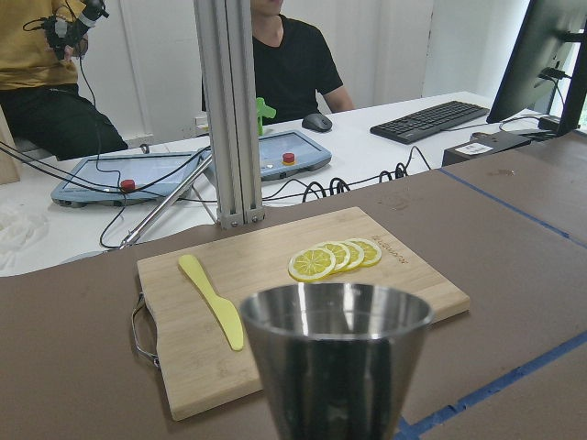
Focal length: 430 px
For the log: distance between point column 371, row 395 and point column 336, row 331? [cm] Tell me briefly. I'd say 3.8 cm.
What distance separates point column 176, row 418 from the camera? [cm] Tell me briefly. Approximately 36.3 cm.
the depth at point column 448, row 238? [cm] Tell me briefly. Point column 448, row 238 sits about 60.6 cm away.
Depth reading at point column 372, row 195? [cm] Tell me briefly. Close to 72.2 cm.
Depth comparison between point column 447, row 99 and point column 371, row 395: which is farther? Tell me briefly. I'd go with point column 447, row 99.
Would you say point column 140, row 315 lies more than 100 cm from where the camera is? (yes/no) No.
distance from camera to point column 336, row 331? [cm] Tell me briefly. Roughly 13.3 cm.
